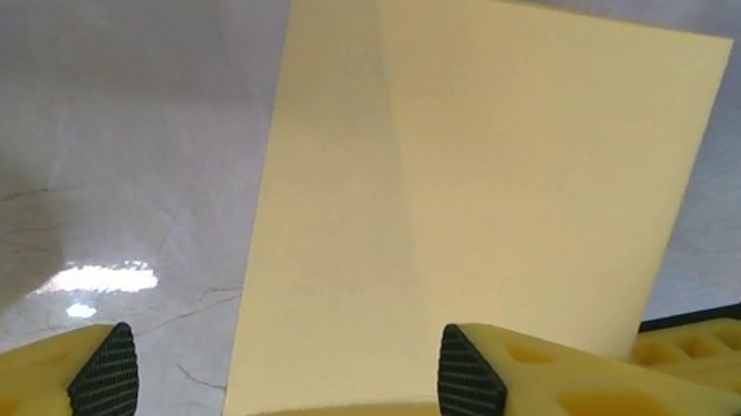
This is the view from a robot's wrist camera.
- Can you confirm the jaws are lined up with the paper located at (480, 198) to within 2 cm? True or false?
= false
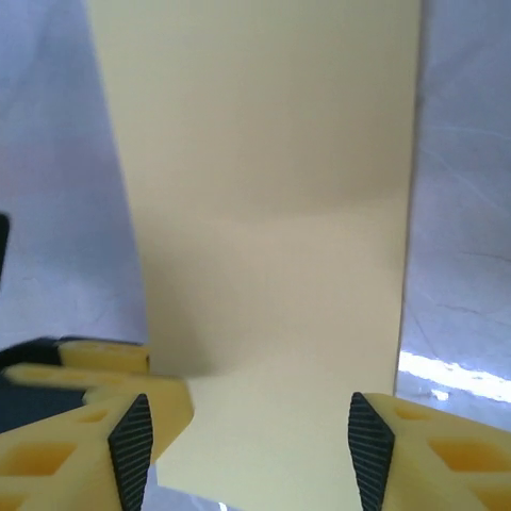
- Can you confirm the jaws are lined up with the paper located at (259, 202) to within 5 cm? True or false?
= true
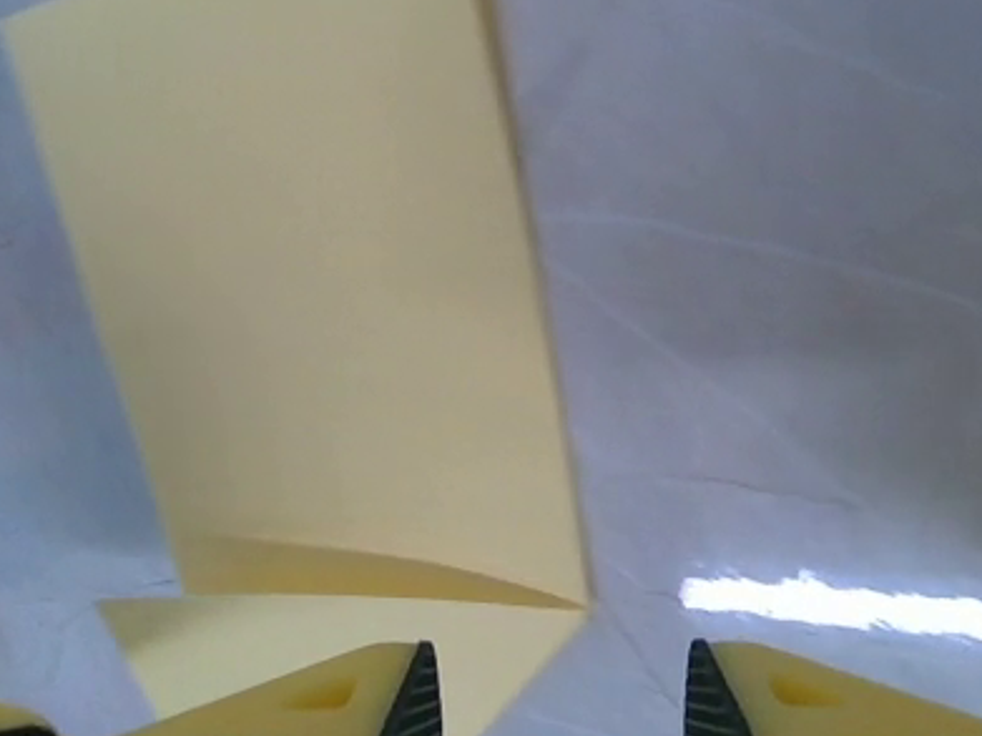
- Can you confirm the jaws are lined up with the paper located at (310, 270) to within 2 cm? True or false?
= false
